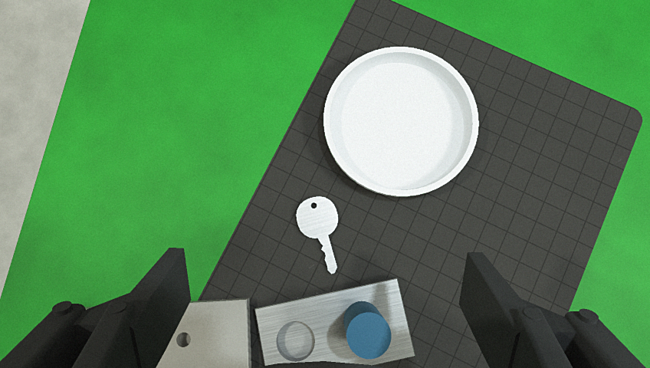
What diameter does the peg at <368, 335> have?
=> 2.3cm
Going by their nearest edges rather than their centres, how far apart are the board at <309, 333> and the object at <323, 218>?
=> 1.0cm
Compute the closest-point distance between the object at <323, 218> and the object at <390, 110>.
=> 1.9cm
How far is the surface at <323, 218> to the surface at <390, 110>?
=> 8.5cm
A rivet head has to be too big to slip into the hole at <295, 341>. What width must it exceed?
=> 2.3cm
